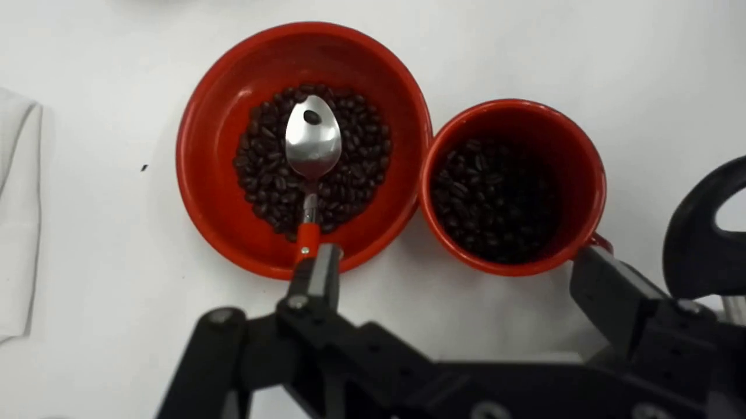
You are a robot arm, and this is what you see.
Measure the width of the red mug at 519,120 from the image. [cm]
About 8.9 cm.
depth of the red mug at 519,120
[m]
About 0.230 m.
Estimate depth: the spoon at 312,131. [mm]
About 302 mm.
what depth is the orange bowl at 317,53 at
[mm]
About 287 mm.
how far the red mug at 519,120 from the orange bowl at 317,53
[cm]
About 14.1 cm.
